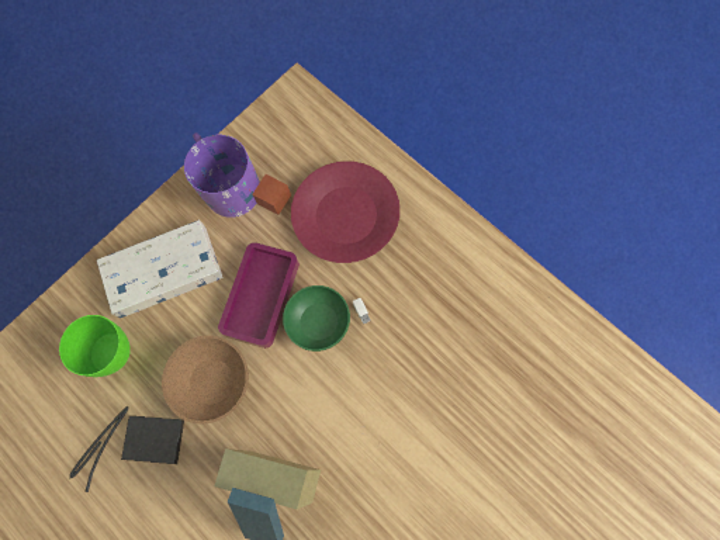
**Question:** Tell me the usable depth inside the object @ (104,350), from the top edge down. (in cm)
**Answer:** 7 cm.

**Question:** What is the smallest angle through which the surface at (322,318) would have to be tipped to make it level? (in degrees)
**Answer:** 0 degrees.

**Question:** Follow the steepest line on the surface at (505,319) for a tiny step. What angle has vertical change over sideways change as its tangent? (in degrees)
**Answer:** 0 degrees.

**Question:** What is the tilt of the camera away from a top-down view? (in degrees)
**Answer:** 17 degrees.

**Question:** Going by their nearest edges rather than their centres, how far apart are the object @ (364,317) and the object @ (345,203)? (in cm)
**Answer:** 5 cm.

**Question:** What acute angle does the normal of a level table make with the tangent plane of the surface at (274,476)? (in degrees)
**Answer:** 90 degrees.

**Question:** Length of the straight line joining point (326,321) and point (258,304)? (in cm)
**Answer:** 11 cm.

